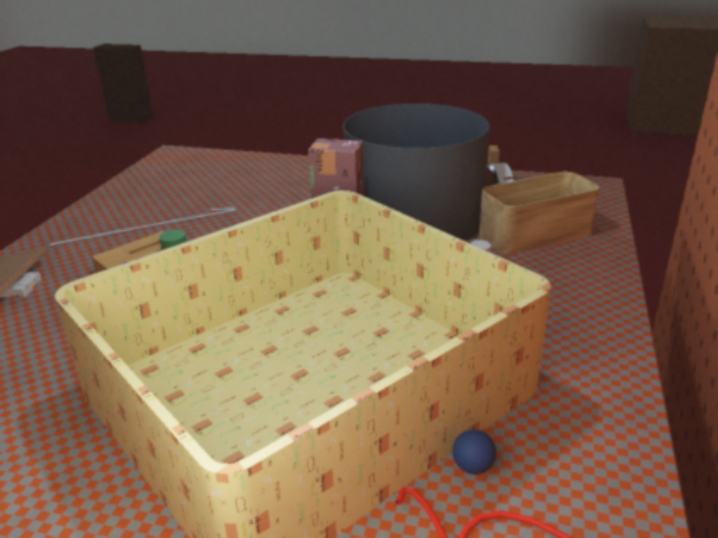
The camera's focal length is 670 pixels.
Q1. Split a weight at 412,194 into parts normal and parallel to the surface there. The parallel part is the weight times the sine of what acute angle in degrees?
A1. about 90°

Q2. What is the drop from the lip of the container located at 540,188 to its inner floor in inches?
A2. about 3.1in

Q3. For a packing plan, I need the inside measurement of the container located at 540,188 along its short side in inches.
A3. about 3.2in

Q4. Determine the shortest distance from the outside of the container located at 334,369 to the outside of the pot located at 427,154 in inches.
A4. about 3.9in

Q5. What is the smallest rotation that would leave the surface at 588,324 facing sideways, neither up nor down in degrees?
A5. about 90°

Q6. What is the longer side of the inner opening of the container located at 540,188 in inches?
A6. about 6.8in

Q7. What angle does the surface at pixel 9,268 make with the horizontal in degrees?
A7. about 15°

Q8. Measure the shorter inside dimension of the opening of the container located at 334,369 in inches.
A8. about 13.5in

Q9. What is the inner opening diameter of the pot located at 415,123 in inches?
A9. about 9.1in

